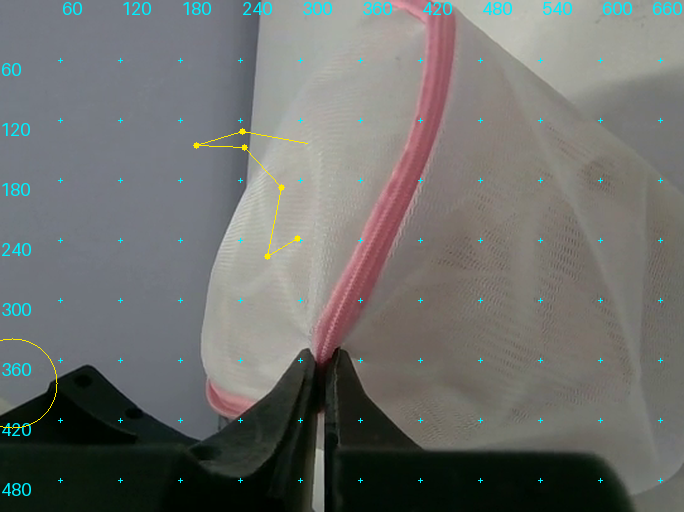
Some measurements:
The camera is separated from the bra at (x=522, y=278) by 14 centimeters.
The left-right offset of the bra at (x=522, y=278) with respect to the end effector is 6 centimeters to the right.
